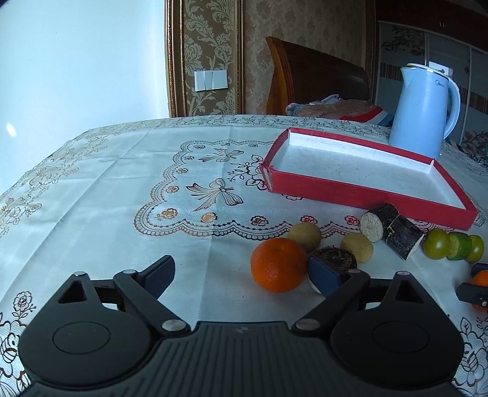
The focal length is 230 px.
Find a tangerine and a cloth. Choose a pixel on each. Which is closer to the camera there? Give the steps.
Tangerine: at (278, 261), depth: about 15.2 cm
Cloth: at (124, 196), depth: about 27.4 cm
Depths: 15.2 < 27.4
Answer: tangerine
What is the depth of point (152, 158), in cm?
37.6
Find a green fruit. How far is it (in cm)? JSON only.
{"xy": [436, 243], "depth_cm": 16.8}
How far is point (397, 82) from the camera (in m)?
2.573
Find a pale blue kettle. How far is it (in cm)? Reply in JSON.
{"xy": [421, 127], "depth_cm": 38.7}
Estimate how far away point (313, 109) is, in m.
1.125
